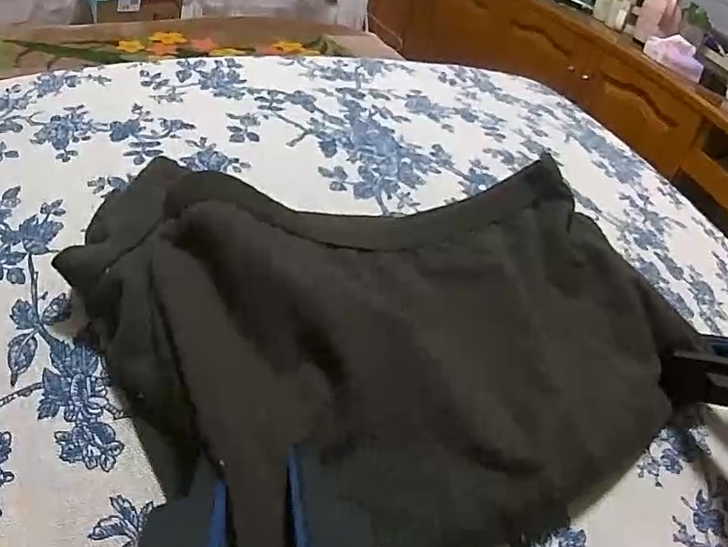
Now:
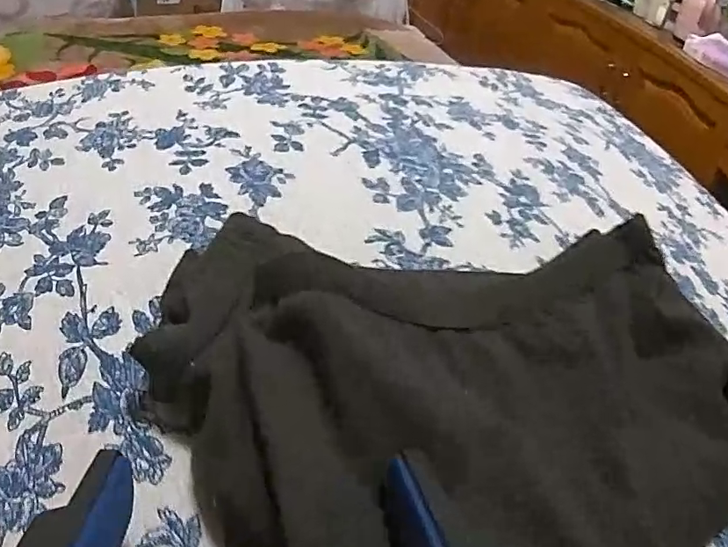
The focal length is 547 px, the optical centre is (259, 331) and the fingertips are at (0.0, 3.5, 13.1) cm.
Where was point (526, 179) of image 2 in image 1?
[485, 169]
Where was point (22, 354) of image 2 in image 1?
out of view
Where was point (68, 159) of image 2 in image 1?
[22, 151]
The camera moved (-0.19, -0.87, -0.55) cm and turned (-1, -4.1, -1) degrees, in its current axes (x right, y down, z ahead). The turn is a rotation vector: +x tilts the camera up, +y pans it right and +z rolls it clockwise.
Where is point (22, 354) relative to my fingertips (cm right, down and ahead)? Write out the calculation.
In image 1: out of view, so can't triangulate
Depth by eye ~ 17.5 cm
Right of the camera ~ -8.1 cm
Down from the camera ~ 0.8 cm
From the fingertips = (right, down, depth) - fingertips = (-8.1, 0.8, 17.5) - (0.0, 3.5, 13.1) = (-8.1, -2.7, 4.4) cm
Would closing now pinch that exact spot? no
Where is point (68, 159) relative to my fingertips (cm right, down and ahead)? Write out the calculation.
In image 1: (22, 151)
Lens distortion: too large to triangulate
Depth by eye ~ 25.5 cm
Right of the camera ~ -9.7 cm
Down from the camera ~ -8.7 cm
From the fingertips = (right, down, depth) - fingertips = (-9.7, -8.7, 25.5) - (0.0, 3.5, 13.1) = (-9.7, -12.2, 12.4) cm
Would closing now pinch that exact spot? no
